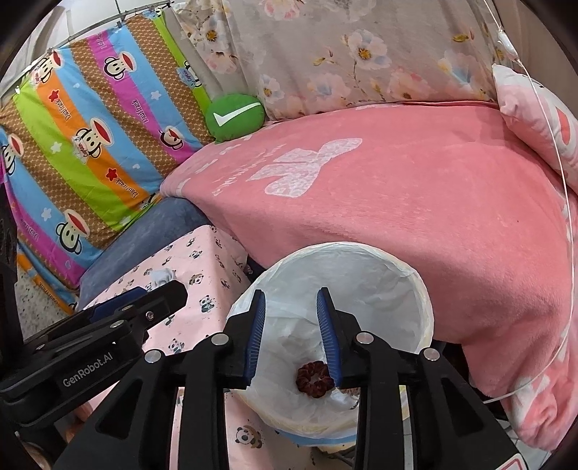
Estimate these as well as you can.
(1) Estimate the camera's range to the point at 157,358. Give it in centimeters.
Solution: Approximately 6.3 cm
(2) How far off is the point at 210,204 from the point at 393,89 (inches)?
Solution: Approximately 29.6 in
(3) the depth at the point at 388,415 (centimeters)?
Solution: Approximately 4.4 cm
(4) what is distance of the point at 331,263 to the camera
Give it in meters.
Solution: Approximately 0.323 m
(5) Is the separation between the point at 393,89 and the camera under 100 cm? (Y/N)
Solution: Y
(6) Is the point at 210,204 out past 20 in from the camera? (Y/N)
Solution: Y
